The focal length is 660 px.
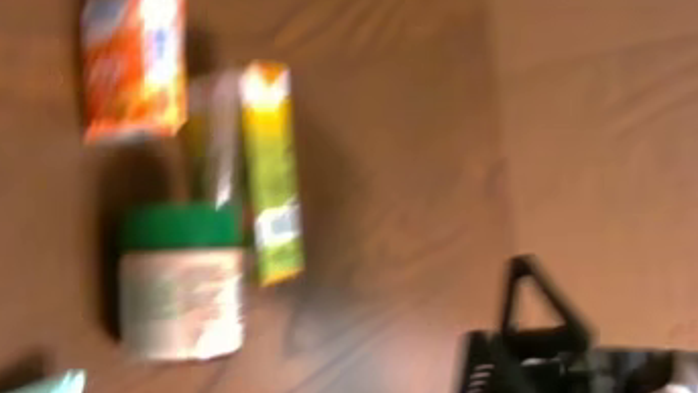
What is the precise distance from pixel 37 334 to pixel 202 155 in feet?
0.487

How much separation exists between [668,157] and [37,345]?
0.828 meters

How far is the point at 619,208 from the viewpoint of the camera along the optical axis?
0.948 metres

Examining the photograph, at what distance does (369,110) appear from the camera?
2.170ft

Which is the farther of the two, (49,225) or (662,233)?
(662,233)

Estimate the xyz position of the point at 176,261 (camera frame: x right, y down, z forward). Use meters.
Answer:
(-0.094, 0.035, 0.349)

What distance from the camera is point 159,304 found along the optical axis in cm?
35.0

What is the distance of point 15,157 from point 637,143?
812 millimetres

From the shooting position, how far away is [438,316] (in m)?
0.763

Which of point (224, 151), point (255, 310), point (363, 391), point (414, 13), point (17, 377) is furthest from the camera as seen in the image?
point (414, 13)

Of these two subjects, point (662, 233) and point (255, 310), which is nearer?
point (255, 310)

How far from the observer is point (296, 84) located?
0.557 meters

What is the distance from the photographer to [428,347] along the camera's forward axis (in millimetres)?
735

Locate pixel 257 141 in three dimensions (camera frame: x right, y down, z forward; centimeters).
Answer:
(-5.7, -3.3, 40.9)

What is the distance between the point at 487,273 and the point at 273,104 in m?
0.560

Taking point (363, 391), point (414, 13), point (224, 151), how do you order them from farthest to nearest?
1. point (414, 13)
2. point (363, 391)
3. point (224, 151)

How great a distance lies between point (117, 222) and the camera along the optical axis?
1.249ft

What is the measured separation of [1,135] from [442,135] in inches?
22.32

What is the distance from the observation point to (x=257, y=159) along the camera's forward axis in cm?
40.8

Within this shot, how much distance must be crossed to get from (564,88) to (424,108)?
287 millimetres

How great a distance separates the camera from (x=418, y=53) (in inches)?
30.38

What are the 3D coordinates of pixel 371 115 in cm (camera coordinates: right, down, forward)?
(2.0, -7.8, 66.5)

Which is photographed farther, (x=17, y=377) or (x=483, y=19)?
(x=483, y=19)
